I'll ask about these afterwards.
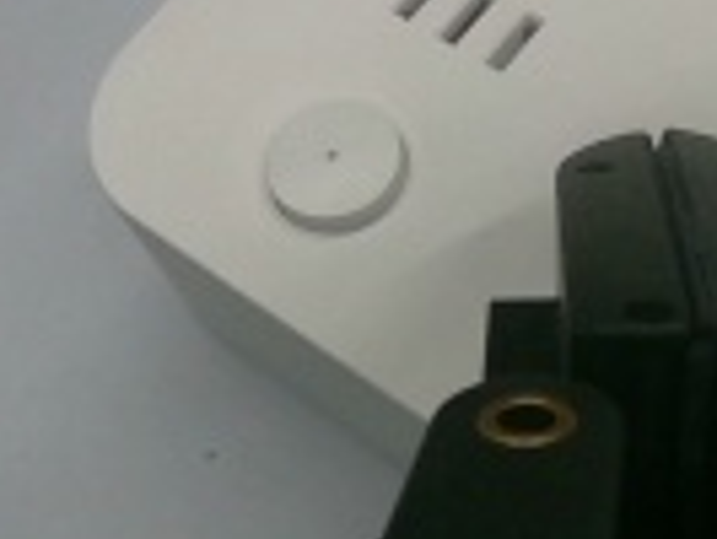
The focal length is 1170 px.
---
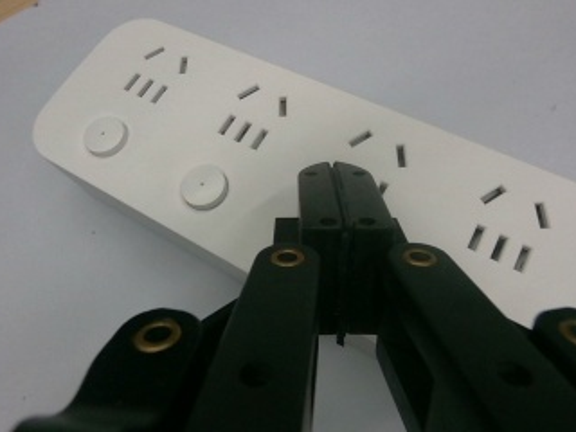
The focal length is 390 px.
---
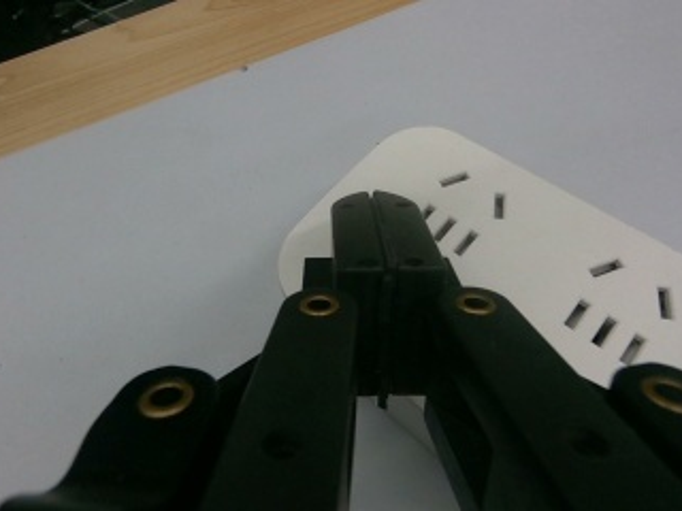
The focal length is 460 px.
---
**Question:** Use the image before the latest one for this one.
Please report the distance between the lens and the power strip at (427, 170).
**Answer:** 0.114 m.

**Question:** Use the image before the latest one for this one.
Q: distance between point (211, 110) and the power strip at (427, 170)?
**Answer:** 0.073 m.

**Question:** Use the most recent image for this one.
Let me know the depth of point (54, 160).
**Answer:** 0.185 m.

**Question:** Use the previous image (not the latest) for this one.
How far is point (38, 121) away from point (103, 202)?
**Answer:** 0.037 m.

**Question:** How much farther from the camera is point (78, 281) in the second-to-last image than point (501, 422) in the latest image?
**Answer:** 0.095 m.

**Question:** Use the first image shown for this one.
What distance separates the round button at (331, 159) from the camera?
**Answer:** 0.122 m.

